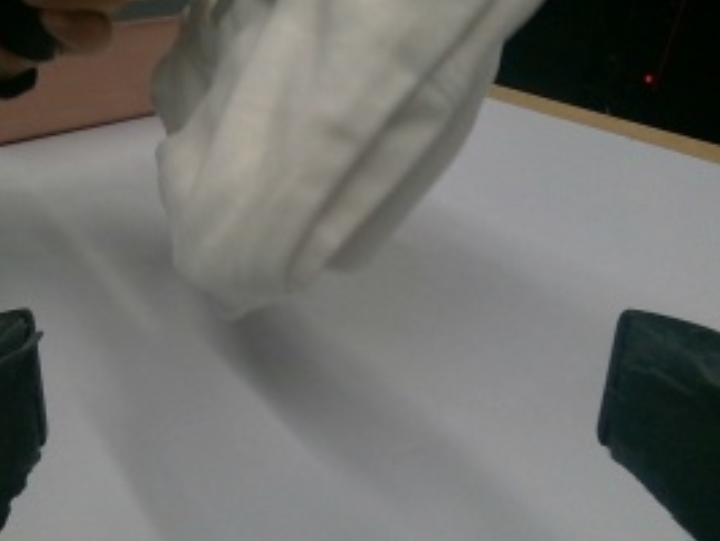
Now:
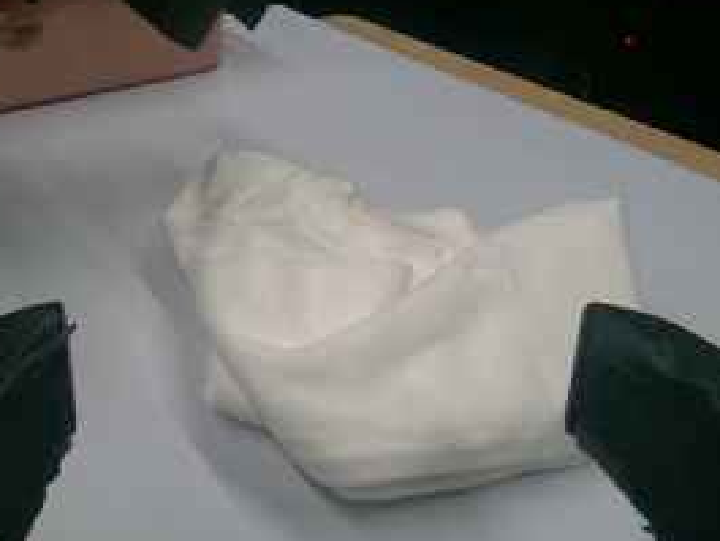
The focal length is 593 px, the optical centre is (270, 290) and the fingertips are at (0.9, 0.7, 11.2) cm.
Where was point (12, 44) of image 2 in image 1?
[74, 41]
